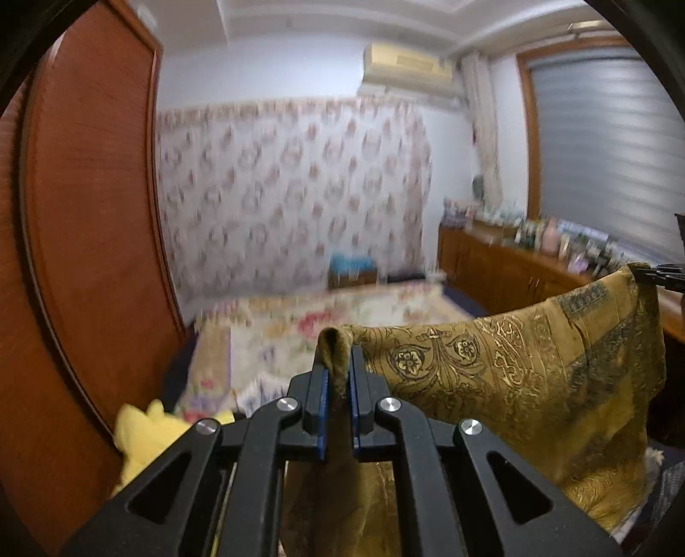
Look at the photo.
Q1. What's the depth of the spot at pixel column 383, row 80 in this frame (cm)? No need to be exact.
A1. 159 cm

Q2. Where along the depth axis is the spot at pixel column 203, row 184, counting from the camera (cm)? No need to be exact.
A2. 167 cm

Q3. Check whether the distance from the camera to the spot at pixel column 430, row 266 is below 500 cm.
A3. Yes

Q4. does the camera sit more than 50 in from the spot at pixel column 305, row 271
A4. Yes

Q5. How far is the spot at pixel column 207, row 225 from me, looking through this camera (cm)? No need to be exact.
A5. 179 cm

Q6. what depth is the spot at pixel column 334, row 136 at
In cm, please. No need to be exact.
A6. 181 cm

